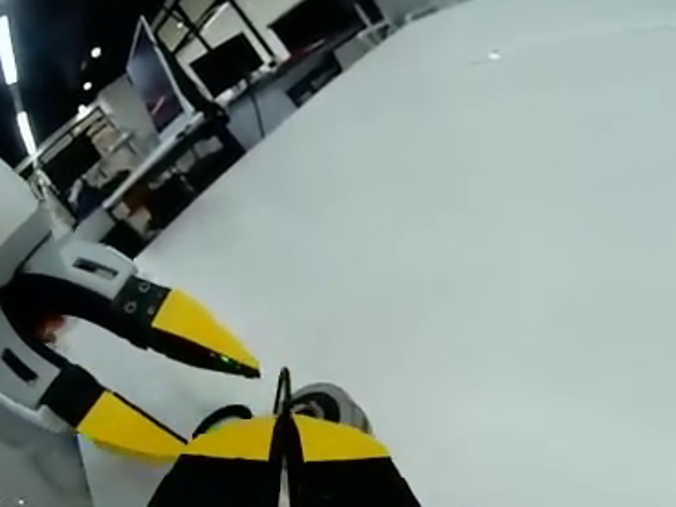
> In this image, is the spot at 314,79 over 100 inches away from the camera?
no
> Distance of the spot at 574,204 from the lens, in inches? Tell me briefly.
Approximately 6.9 inches.
> Depth-wise, which is further back, the spot at 2,284 or the spot at 255,24? Answer in a sentence.
The spot at 255,24 is the more distant one.
> Would the spot at 220,32 be farther from the viewpoint than the spot at 370,460?
yes
> The spot at 46,366 — depth, in inches? Tell me briefly.
About 4.6 inches from the camera.
